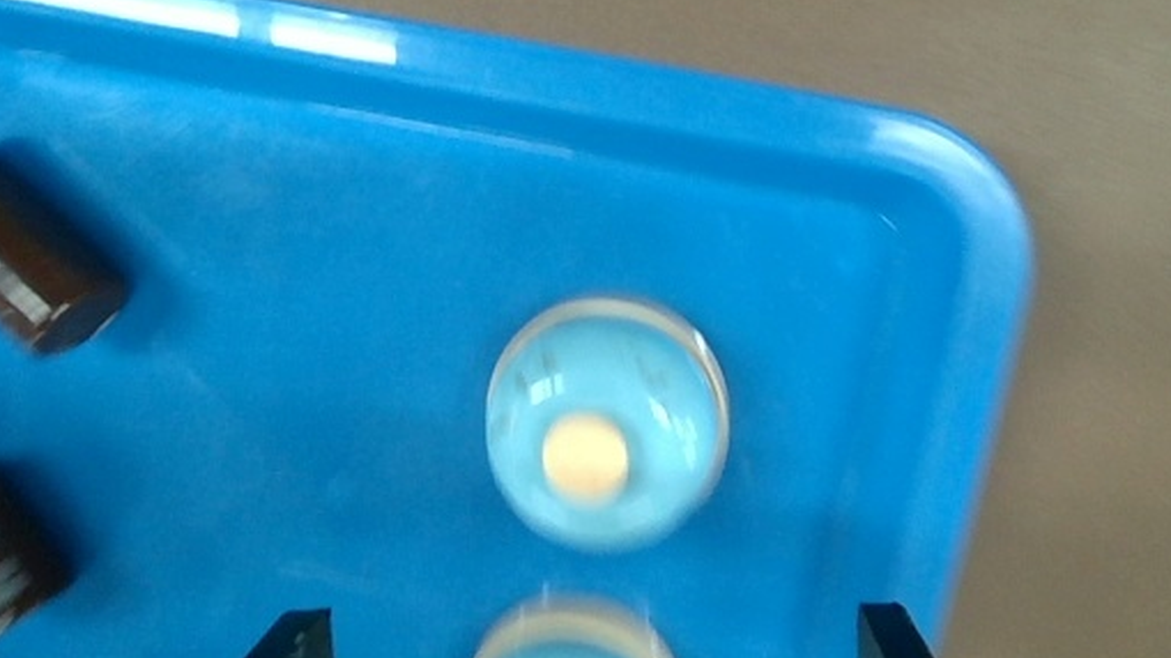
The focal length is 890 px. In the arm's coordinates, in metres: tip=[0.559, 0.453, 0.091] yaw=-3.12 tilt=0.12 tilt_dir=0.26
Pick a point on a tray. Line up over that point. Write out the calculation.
Tray: pixel (339, 201)
Spot straight below the gripper: (630, 519)
Gap right in the picture ≈ -0.083 m
Gap up in the picture ≈ 0.075 m
Picture right, in the arm's axes = (cos(yaw), sin(yaw)) = (cos(-3.12), sin(-3.12)) = (-1.000, -0.022)
Picture up, in the arm's axes = (-sin(yaw), cos(yaw)) = (0.022, -1.000)
Move = gap right * picture right + gap up * picture up = -0.083 * (-1.000, -0.022) + 0.075 * (0.022, -1.000) = (0.085, -0.073) m
Target = tip + move = (0.559, 0.453) + (0.085, -0.073) = (0.644, 0.380) m
Length of the move = sqrt(0.085^2 + (-0.073)^2) = 0.112 m
Lined up before moving (within 0.02 m)? 0.112 >= 0.02, so no
